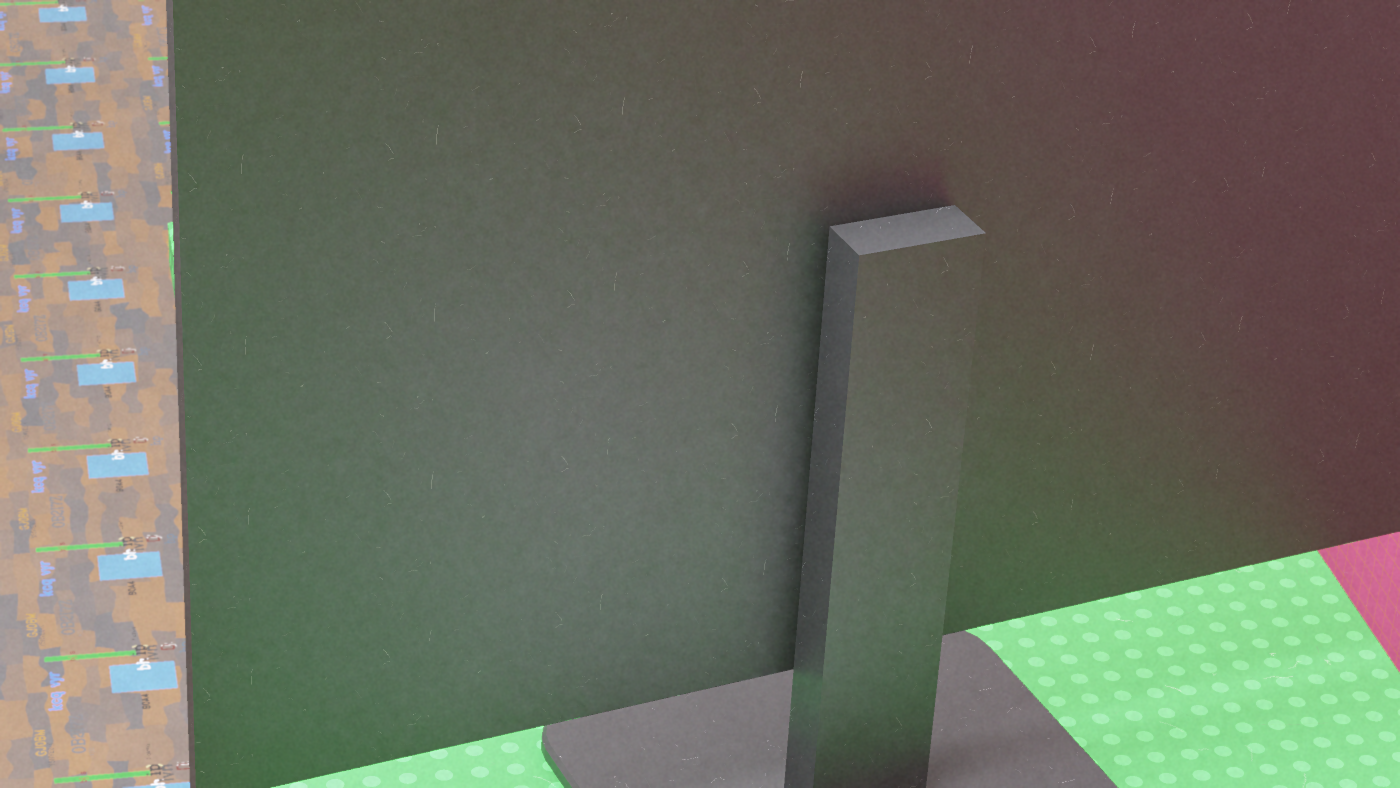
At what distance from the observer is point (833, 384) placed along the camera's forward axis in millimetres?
1304

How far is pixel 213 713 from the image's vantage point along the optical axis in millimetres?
1272

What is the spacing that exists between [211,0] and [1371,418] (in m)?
0.59

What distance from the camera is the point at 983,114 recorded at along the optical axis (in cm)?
129.0

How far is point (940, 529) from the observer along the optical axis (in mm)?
1350

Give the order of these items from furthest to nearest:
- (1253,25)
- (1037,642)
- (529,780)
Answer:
(1037,642) > (529,780) > (1253,25)

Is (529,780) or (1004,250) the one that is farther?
(529,780)

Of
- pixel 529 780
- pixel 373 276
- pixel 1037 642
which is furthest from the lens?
pixel 1037 642

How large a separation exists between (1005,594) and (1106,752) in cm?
10.1

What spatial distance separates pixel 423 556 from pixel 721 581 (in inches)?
5.33

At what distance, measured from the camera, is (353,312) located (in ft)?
3.97

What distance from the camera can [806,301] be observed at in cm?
129.8

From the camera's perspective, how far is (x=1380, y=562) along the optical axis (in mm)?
2038

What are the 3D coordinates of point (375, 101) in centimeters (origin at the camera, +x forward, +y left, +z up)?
(117.2, 11.4, 10.3)

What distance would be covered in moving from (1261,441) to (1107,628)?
15.3 centimetres

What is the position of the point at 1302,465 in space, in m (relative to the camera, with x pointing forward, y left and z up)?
(1.460, -0.264, -0.031)

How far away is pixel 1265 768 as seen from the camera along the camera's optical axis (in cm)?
146.7

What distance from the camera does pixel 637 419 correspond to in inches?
50.81

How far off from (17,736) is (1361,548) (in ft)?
3.83

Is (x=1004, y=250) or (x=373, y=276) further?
(x=1004, y=250)

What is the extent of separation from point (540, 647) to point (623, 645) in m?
0.04

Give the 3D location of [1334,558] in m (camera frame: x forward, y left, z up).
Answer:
(2.108, -0.401, -0.104)
